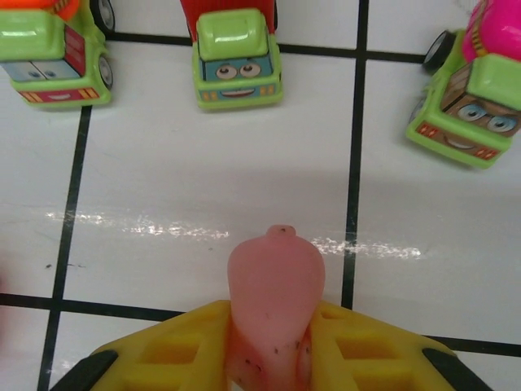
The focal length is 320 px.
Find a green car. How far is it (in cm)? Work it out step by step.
Position in the image: (466, 118)
Opposite edges: (444, 155), (489, 53)
Span in pixels = sqrt((489 - 444)**2 + (155 - 53)**2) = 111 px
Physical span ~ 3.2 cm
Depth = focal length * physical span / span in pixels = 320 * 3.2 / 111 = 9.2 cm
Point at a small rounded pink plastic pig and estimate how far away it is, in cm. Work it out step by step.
Position in the image: (275, 269)
Opposite edges: (231, 307), (315, 309)
Span in pixels = sqrt((315 - 231)**2 + (309 - 307)**2) = 84 px
Physical span ~ 2.1 cm
Depth = focal length * physical span / span in pixels = 320 * 2.1 / 84 = 8.0 cm
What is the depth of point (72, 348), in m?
0.11
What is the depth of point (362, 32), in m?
0.12
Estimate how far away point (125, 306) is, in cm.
11.0
